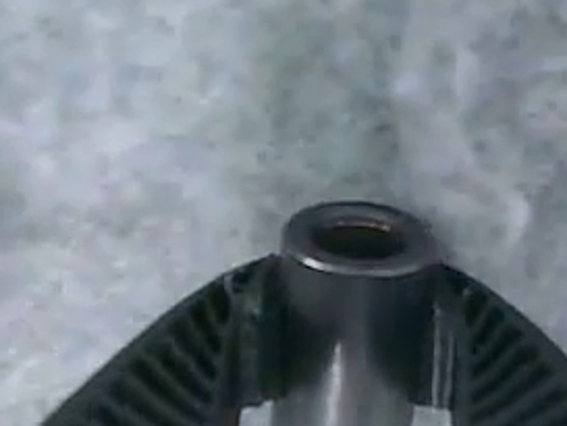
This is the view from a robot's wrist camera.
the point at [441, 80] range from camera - 117 millimeters
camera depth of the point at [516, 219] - 123 millimeters
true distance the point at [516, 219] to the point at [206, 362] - 44 millimeters
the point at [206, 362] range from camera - 111 millimeters
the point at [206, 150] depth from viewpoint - 126 millimeters
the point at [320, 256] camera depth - 110 millimeters
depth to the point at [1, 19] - 124 millimeters
